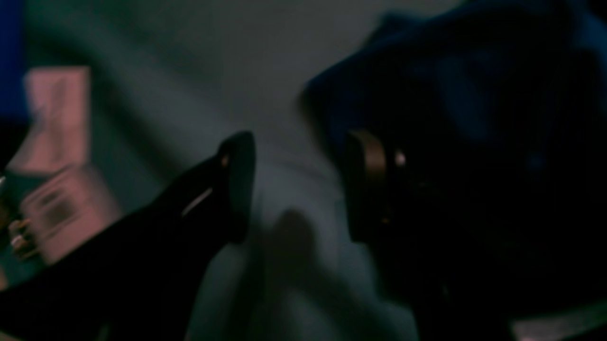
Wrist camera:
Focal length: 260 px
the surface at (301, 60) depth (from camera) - 15.5 centimeters
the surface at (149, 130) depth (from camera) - 16.2 centimeters
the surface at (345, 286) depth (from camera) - 15.1 centimeters
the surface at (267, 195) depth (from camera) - 15.6 centimeters
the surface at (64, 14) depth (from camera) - 16.7 centimeters
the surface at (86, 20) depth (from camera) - 16.5 centimeters
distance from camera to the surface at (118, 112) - 16.3 centimeters
